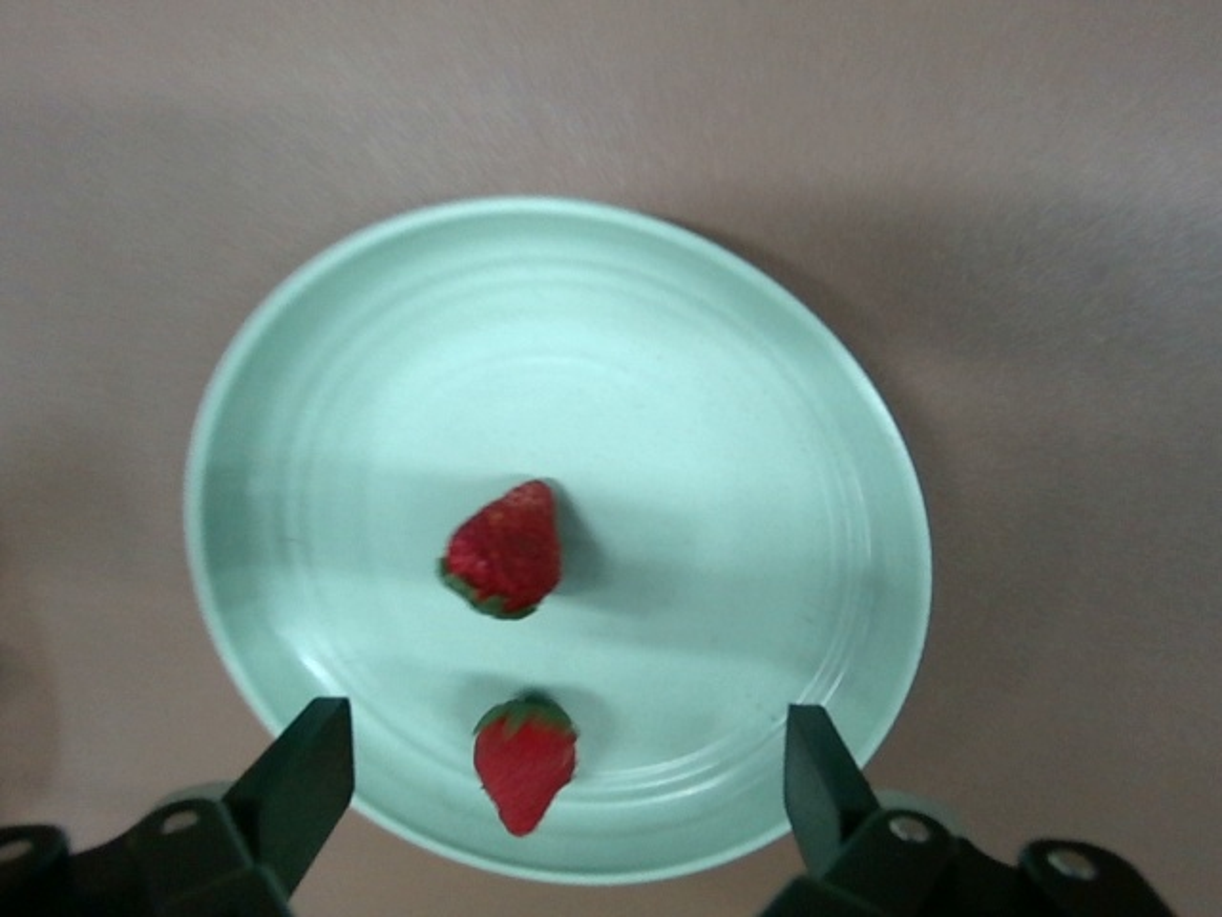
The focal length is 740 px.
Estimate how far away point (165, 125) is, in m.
0.196
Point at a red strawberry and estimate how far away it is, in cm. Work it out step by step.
Pixel: (524, 736)
Endpoints: (502, 706), (550, 801)
Size in pixels = √((550 − 502)² + (801 − 706)²) = 106 px
True size ≈ 3.1 cm
Depth = focal length × true size ÷ size in pixels = 740 × 3.1 ÷ 106 = 21.6 cm
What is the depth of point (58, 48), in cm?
19.3
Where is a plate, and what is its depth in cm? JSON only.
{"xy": [472, 348], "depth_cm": 19.7}
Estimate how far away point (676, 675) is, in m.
0.220
